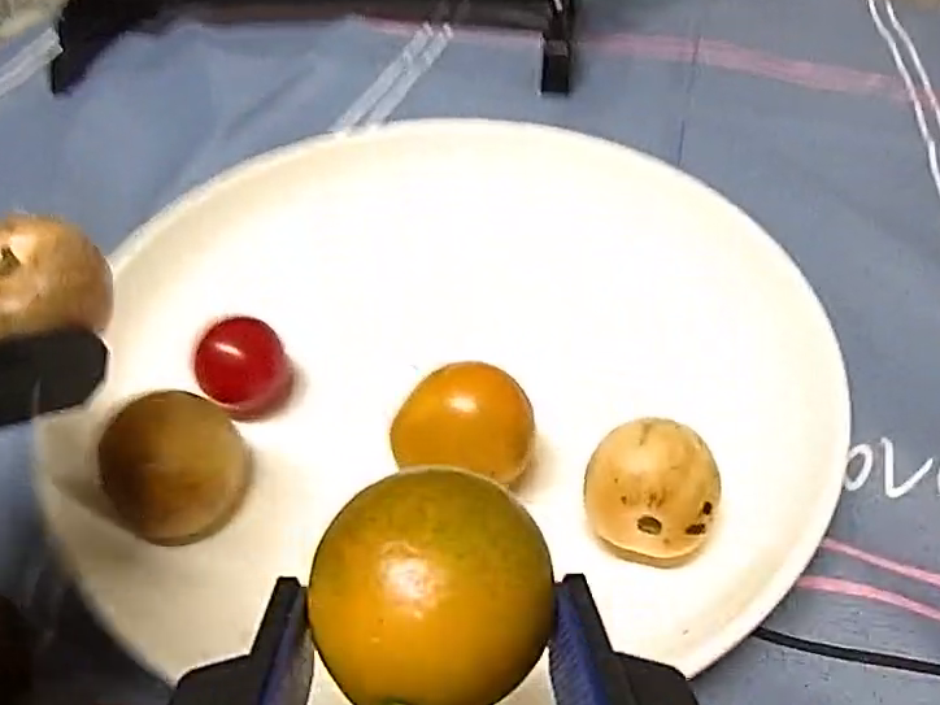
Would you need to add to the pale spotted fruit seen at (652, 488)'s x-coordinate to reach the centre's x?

no

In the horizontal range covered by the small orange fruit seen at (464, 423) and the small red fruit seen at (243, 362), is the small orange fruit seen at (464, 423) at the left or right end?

right

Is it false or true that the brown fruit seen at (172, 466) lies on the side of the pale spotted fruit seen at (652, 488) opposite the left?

false

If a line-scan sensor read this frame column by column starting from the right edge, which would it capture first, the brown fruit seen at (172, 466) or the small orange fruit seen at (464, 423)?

the small orange fruit

